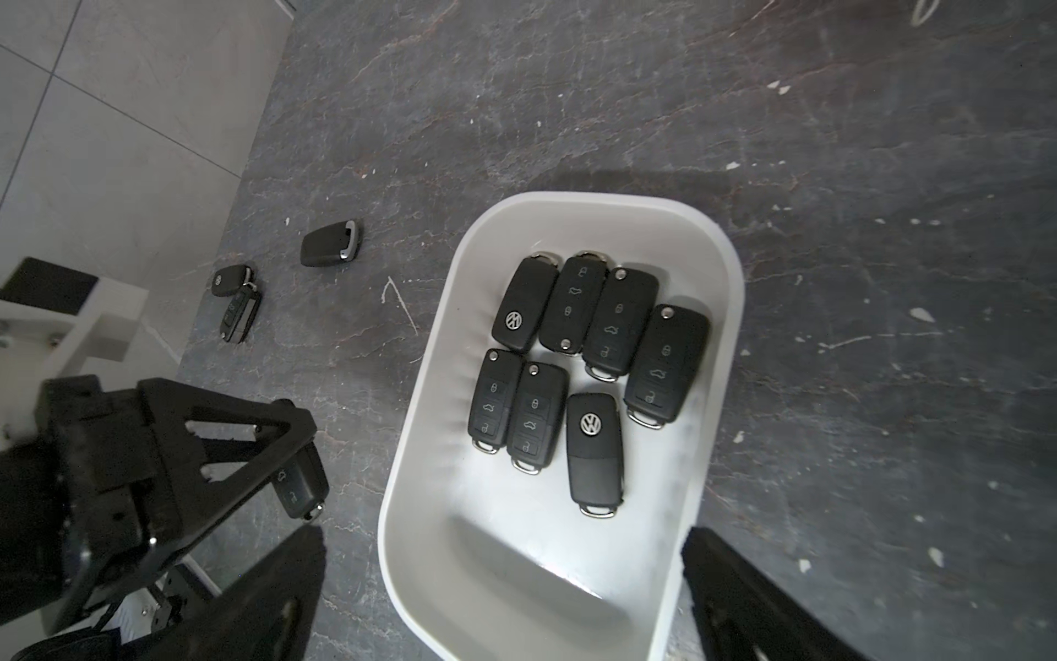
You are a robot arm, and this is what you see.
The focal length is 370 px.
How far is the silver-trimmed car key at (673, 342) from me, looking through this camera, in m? 0.216
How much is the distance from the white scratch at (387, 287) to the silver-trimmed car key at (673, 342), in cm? 26.0
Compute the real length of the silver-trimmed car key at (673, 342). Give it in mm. 70
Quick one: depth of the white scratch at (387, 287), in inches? 14.1
